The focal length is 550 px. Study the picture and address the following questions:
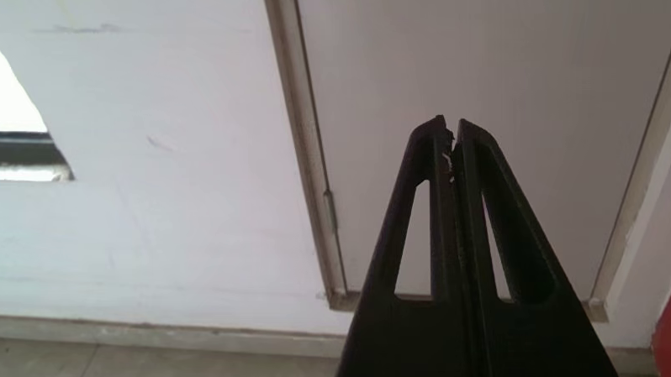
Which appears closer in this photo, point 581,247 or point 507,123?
point 507,123

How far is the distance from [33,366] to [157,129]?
823 mm

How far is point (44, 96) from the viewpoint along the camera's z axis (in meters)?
0.879

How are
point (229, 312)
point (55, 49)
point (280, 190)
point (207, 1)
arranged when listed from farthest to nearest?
point (229, 312) → point (280, 190) → point (55, 49) → point (207, 1)

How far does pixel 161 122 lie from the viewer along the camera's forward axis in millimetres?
876

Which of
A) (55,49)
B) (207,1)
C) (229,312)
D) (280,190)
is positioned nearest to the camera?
(207,1)

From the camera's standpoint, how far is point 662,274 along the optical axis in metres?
0.920

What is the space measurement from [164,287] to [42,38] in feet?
1.904

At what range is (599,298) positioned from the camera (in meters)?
1.045

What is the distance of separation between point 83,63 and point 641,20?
2.509 feet

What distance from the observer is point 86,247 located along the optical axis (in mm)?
1146

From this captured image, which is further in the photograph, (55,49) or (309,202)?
(309,202)

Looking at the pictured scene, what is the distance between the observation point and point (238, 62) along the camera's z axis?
773 millimetres

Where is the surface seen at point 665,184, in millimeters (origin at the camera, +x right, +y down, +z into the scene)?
(504, -5, 783)

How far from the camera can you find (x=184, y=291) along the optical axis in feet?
3.951

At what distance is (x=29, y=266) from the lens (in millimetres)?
1231

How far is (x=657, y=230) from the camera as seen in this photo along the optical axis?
0.852 metres

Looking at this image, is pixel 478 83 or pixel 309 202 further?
pixel 309 202

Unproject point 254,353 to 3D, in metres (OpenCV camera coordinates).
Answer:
(-0.180, 0.378, 1.314)

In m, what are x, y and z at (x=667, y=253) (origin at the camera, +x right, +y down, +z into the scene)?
(0.567, 0.112, 0.881)

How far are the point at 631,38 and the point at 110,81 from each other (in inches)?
28.77

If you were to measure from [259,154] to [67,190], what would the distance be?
381 millimetres

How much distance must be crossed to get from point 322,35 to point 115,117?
36.0 centimetres
